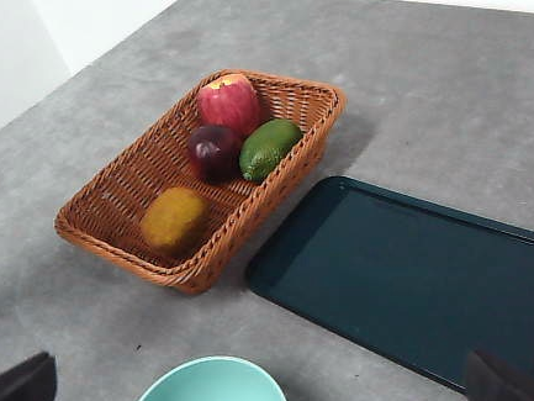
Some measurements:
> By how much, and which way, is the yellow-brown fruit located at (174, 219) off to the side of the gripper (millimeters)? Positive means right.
-82
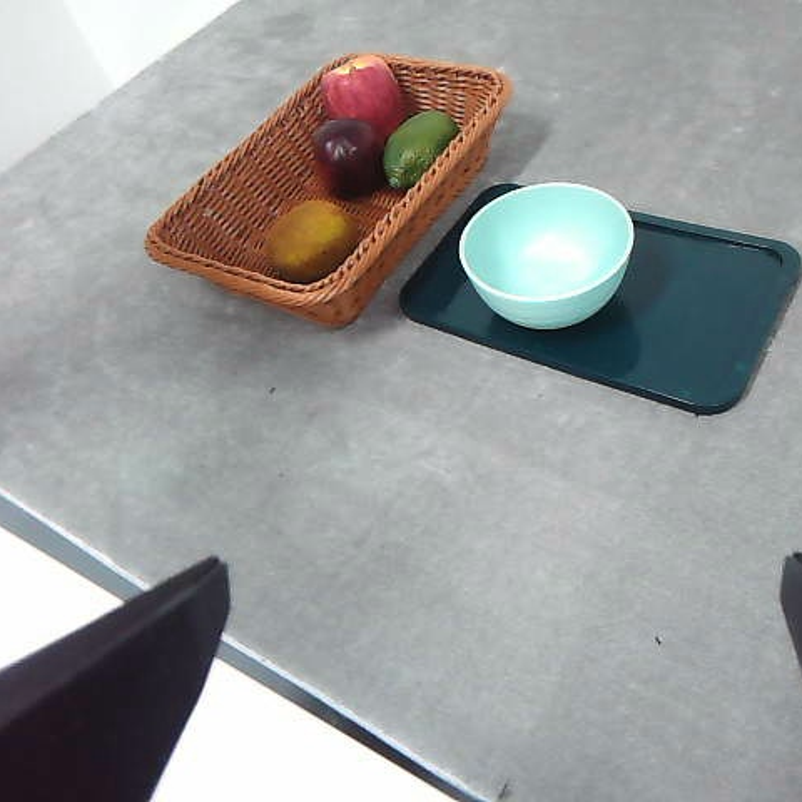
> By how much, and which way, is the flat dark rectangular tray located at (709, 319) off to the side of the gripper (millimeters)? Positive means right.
142
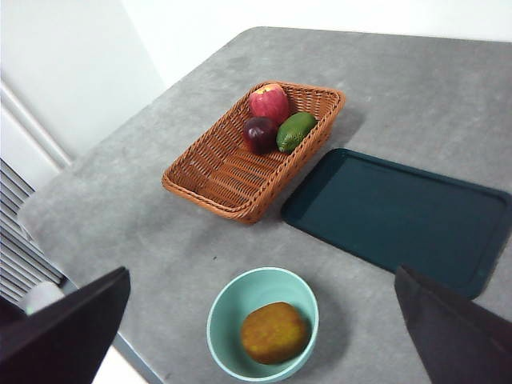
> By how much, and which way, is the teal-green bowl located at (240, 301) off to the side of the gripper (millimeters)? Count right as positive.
-26
